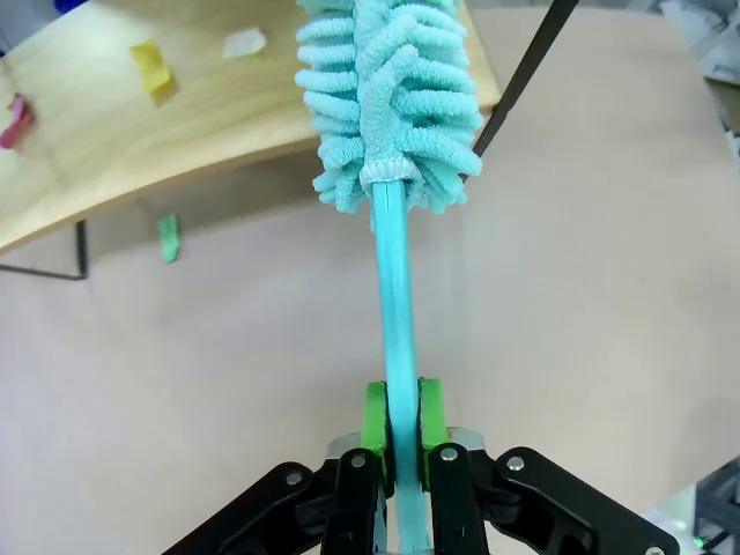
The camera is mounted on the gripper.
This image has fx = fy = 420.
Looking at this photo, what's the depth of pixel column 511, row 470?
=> 10.1cm
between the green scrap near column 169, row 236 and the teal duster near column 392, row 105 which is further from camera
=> The green scrap
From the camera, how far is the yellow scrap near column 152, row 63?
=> 22.5cm
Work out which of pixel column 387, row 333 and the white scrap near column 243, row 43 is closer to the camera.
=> Pixel column 387, row 333
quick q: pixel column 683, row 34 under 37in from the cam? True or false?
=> True
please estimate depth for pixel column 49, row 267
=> 37.6cm
